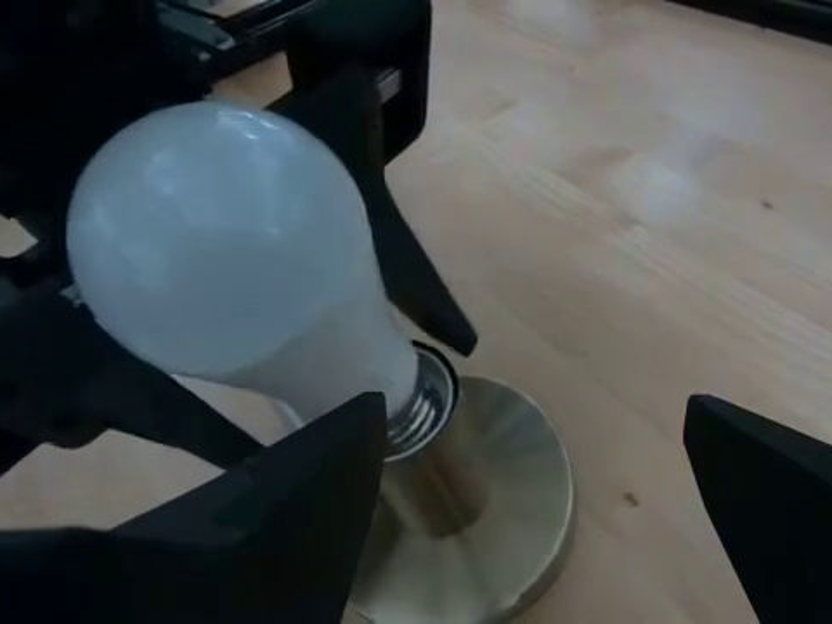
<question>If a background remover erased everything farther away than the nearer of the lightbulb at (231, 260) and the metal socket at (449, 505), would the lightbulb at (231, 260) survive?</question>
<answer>Yes.</answer>
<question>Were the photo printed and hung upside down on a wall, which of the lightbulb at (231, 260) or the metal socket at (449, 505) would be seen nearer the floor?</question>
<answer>The lightbulb.</answer>
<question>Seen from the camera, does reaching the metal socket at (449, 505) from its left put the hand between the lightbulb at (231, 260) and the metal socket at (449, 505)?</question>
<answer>Yes.</answer>
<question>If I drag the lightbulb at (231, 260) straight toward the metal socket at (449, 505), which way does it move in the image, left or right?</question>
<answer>Right.</answer>
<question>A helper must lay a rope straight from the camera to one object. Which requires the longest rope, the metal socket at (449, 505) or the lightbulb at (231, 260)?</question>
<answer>The metal socket.</answer>
